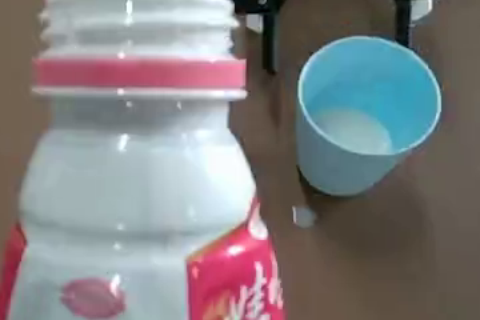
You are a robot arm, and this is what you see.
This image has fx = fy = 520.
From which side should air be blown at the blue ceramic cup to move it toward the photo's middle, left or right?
right
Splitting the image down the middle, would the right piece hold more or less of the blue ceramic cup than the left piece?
more
